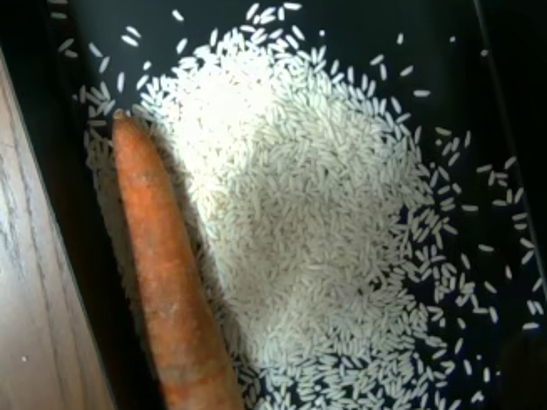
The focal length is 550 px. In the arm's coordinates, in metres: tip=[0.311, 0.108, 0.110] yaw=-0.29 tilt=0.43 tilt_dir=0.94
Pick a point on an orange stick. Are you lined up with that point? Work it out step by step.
Orange stick: at (179, 312)
Going straight down, the gripper lands at: (195, 251)
Gap right in the picture ~ -0.007 m
Gap up in the picture ~ -0.020 m
Picture right, in the arm's axes = (cos(yaw), sin(yaw)) = (cos(-0.29), sin(-0.29)) = (0.958, -0.286)
Picture up, in the arm's axes = (-sin(yaw), cos(yaw)) = (0.286, 0.958)
Move = gap right * picture right + gap up * picture up = -0.007 * (0.958, -0.286) + (-0.020) * (0.286, 0.958) = (-0.012, -0.017) m
Target = tip + move = (0.311, 0.108) + (-0.012, -0.017) = (0.299, 0.091) m
Length of the move = sqrt((-0.012)**2 + (-0.017)**2) = 0.021 m
Lined up (within 0.02 m)? 0.021 >= 0.02, so no
